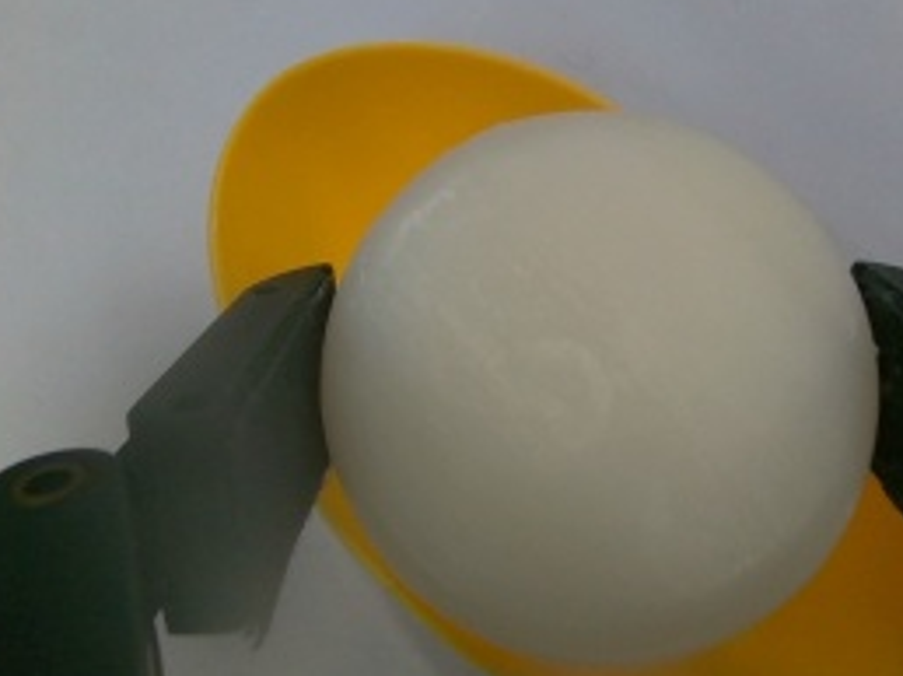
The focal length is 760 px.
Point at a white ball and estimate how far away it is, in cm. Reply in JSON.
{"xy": [600, 355], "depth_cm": 7.6}
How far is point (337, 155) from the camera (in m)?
0.14
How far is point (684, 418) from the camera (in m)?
0.07
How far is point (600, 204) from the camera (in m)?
0.08
